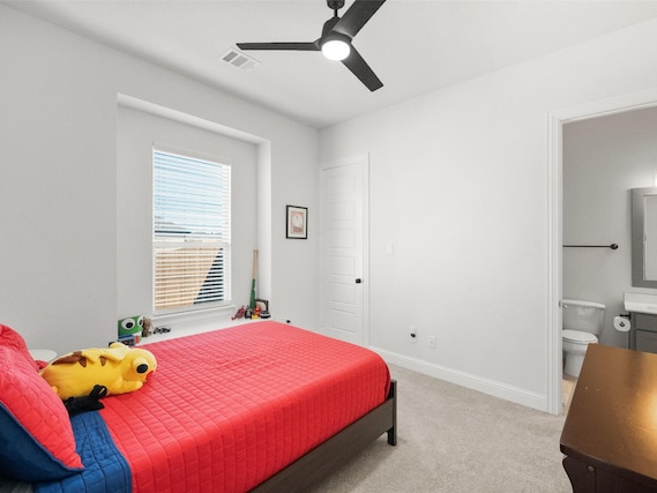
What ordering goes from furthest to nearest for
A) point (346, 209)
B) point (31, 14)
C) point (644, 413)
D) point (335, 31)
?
1. point (346, 209)
2. point (31, 14)
3. point (335, 31)
4. point (644, 413)

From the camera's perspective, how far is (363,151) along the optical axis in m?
3.93

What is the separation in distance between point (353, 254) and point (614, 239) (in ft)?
9.06

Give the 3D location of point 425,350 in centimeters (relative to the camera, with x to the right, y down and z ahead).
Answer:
(98, 106, 342)

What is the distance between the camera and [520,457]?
6.78 feet

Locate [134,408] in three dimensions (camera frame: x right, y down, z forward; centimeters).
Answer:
(-87, 72, 150)

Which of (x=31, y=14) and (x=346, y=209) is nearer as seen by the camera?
(x=31, y=14)

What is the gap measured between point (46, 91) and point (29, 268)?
1.23 metres

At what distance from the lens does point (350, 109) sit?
376 cm

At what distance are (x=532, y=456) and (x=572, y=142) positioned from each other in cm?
334

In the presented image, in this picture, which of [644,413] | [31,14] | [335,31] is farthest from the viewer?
[31,14]

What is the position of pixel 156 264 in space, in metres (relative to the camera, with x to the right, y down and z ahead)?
(-1.68, 0.18, 3.28)

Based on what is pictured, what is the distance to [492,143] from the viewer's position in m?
2.93

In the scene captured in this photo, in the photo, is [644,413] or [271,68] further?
[271,68]

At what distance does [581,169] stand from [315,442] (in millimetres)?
3979

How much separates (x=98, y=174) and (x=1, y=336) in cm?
145

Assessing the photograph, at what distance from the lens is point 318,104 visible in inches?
144

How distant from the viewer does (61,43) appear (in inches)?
94.8

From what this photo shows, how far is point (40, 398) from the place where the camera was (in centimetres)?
114

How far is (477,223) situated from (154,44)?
3037 mm

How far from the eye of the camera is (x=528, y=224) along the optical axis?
2.74 meters

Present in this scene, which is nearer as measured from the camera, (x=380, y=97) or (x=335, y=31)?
(x=335, y=31)

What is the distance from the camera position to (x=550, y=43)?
2.48 m
